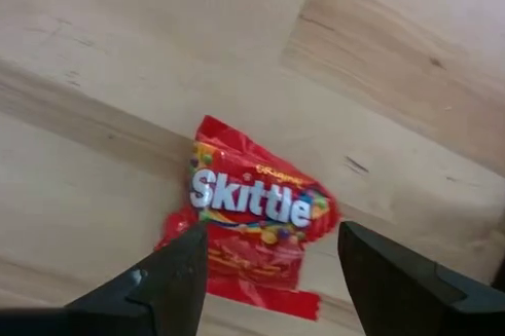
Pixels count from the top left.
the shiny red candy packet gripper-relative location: left: 0.2 in / up: 0.0 in / forward: 0.8 in
